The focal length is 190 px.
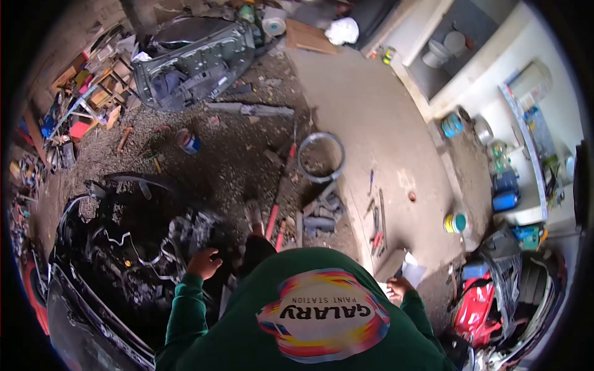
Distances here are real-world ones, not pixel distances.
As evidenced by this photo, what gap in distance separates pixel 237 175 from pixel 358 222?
3.369 ft

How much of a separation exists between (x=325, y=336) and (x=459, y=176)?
6.808 feet

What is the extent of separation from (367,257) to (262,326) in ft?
4.374

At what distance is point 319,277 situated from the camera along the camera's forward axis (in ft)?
0.951

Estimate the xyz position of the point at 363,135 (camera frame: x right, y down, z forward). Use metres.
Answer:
(0.563, -0.455, 1.553)

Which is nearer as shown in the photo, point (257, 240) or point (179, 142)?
point (257, 240)

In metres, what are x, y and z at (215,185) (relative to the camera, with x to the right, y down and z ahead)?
(-0.674, -0.022, 1.437)

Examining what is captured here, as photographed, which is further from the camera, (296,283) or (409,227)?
(409,227)

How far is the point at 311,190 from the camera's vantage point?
149.1 cm

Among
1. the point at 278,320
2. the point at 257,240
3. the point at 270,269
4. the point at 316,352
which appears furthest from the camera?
the point at 257,240

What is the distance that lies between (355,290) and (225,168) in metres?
1.432

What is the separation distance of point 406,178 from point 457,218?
64.8 centimetres

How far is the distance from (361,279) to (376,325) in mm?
111

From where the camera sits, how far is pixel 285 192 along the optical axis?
1.481 meters

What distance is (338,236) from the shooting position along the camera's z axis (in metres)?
1.422

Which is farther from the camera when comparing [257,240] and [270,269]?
[257,240]

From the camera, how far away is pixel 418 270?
1.140 meters

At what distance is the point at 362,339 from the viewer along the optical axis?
16.4 cm

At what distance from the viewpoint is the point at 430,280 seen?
4.461 feet

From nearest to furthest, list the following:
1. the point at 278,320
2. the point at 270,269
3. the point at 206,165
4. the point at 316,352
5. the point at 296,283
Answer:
the point at 316,352 < the point at 278,320 < the point at 296,283 < the point at 270,269 < the point at 206,165

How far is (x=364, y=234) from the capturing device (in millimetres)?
1377

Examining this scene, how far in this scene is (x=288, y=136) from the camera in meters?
1.592

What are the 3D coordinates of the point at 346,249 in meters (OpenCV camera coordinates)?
(0.372, 0.477, 1.397)
